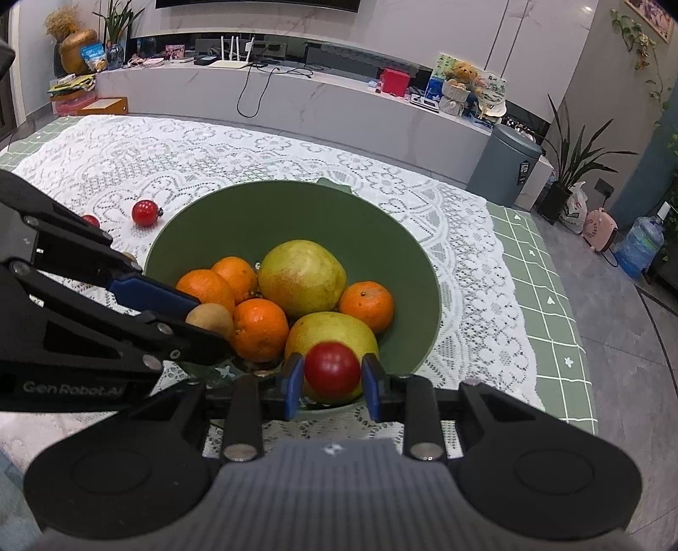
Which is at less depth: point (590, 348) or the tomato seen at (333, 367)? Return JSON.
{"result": "tomato seen at (333, 367)"}
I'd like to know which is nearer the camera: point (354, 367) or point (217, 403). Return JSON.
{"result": "point (217, 403)"}
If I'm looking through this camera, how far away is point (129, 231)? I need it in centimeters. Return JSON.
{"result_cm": 29.3}
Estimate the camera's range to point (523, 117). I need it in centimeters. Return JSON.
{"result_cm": 136.0}
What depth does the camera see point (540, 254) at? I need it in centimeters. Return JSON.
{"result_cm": 43.3}
